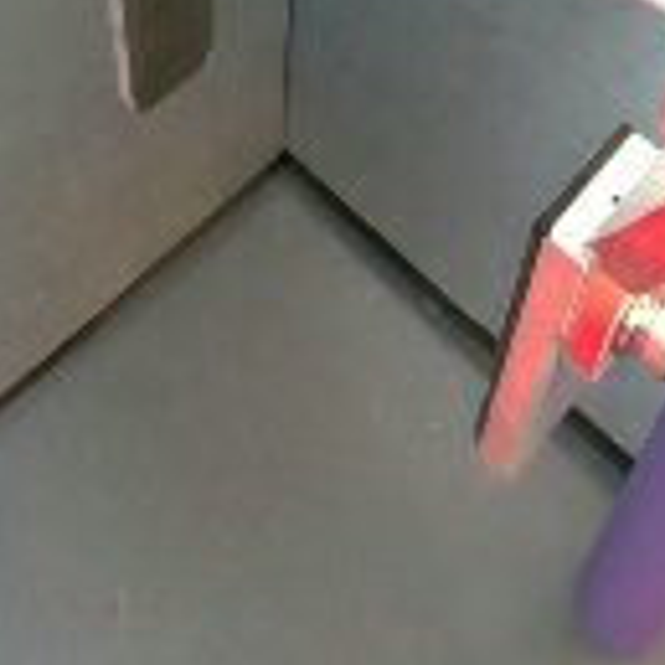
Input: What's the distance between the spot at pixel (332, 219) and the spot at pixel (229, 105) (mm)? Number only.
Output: 65
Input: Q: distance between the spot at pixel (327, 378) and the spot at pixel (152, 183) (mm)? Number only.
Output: 106
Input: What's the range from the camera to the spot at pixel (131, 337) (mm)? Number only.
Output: 359
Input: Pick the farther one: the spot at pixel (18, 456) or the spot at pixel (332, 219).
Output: spot at pixel (332, 219)
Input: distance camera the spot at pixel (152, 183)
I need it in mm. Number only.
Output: 371
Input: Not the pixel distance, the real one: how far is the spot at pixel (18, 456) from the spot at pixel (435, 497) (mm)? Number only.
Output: 172
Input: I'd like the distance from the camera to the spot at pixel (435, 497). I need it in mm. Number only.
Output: 330
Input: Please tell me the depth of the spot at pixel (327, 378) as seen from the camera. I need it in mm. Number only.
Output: 356
